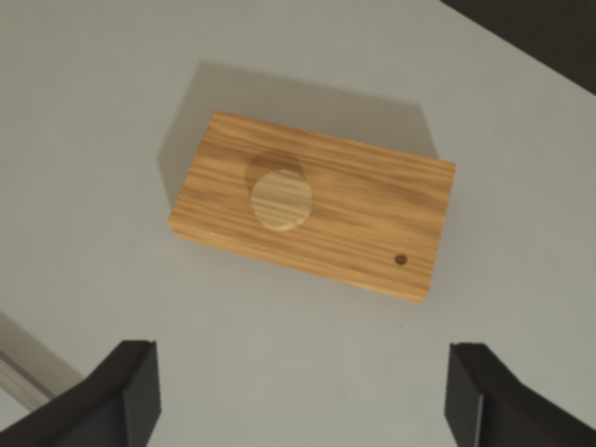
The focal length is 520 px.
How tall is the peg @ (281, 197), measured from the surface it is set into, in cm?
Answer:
0.9 centimetres.
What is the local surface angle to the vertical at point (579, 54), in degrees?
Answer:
0 degrees.
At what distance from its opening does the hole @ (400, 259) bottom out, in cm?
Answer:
0.6 centimetres.
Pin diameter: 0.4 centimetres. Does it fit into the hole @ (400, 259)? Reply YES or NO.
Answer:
YES.
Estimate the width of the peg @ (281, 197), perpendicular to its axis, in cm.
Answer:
3.8 centimetres.
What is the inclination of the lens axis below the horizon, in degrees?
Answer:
67 degrees.
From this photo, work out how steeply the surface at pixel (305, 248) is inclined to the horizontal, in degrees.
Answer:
0 degrees.
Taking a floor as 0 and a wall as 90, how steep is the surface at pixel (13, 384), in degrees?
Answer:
0 degrees.
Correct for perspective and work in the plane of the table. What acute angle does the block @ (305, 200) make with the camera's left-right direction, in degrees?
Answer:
17 degrees.
